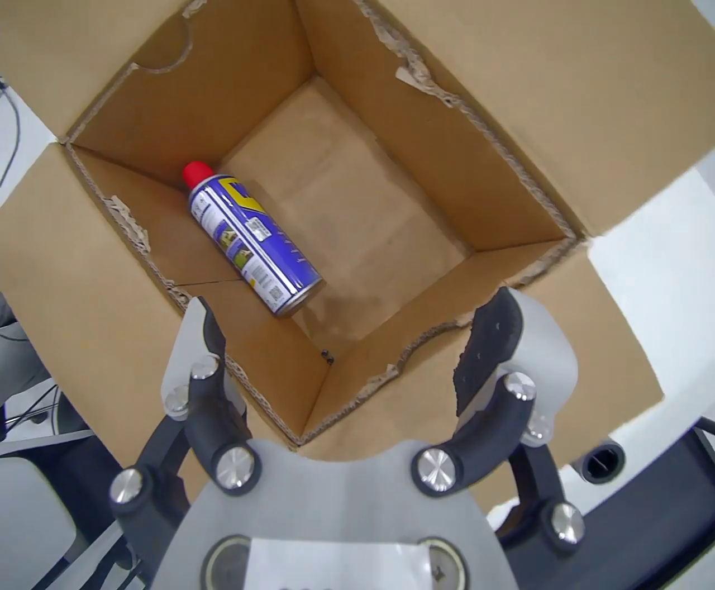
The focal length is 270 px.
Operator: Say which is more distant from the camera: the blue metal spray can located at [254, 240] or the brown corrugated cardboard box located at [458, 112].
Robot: the blue metal spray can
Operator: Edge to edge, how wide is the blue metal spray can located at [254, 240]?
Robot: 6.0 centimetres
